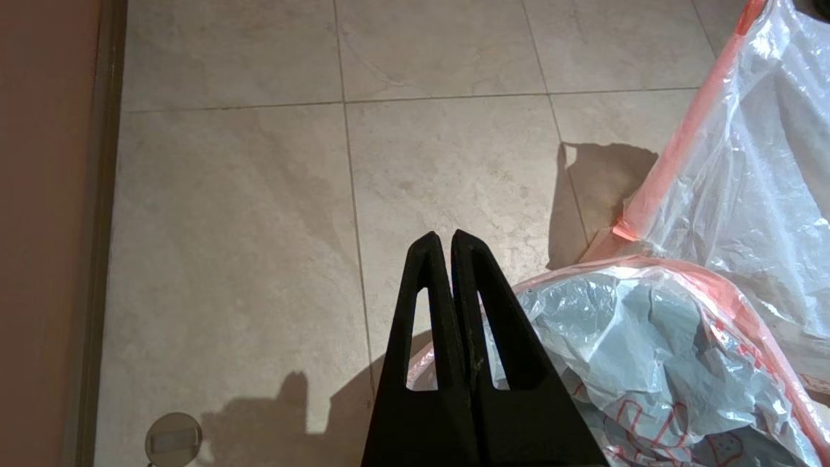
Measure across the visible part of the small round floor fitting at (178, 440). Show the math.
Real size ≈ 6.2 cm
Edge pixels: (145, 445), (202, 437)
Size in pixels = sqrt((202 - 145)^2 + (445 - 437)^2) = 58 px
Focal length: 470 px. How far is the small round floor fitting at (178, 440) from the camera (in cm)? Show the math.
Depth = focal length * real size / size in pixels = 470 * 6.2 / 58 = 50.2 cm
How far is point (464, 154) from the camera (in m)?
0.690
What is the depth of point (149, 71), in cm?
68.0
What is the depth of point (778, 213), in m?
0.425
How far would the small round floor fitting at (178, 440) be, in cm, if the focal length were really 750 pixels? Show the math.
Depth = focal length * real size / size in pixels = 750 * 6.2 / 58 = 80.2 cm
